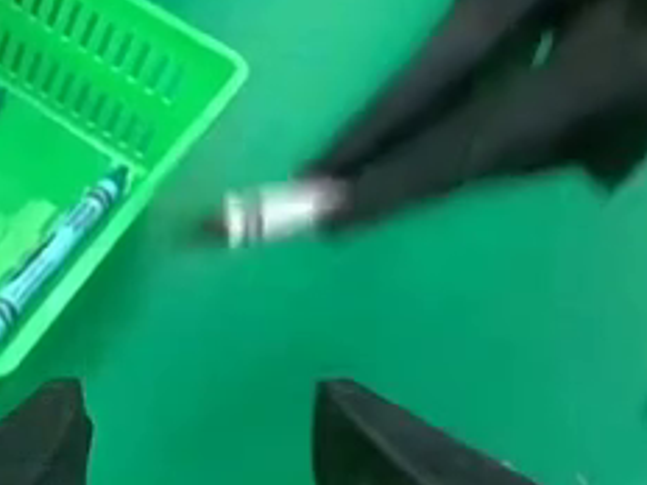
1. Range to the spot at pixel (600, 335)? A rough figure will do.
Estimated at 15 inches.
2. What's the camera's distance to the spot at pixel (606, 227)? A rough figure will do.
It's roughly 17 inches from the lens.
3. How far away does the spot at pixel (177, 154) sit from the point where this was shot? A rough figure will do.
Estimated at 10 inches.
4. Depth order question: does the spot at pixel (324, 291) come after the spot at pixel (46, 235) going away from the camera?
Yes.
